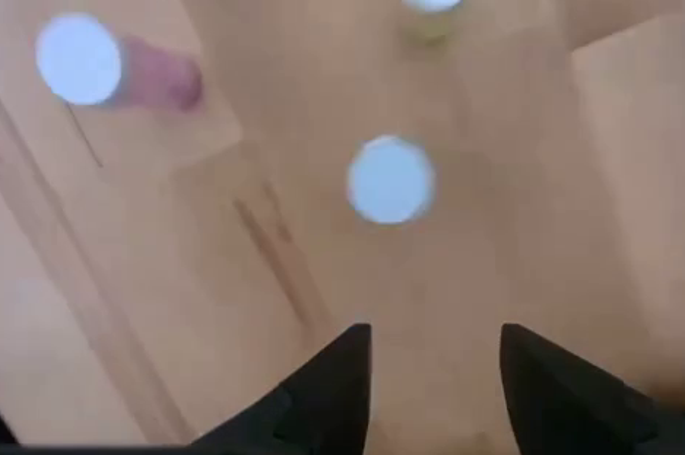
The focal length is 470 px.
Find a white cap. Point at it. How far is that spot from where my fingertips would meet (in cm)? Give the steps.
Where the fingertips would meet: pixel (446, 344), depth ≈ 10.9 cm
White cap: pixel (78, 56), depth ≈ 13.8 cm
Forward = object depth − fingertip depth = 13.8 − 10.9 = 2.9 cm
Right of the fingertips ≈ -10.6 cm
Down from the fingertips ≈ -8.0 cm
Distance = √(forward² + right² + down²) = √(2.9² + (-10.6)² + (-8.0)²) = 13.6 cm
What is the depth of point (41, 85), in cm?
20.2
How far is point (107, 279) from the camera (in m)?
0.223
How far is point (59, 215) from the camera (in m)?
0.216
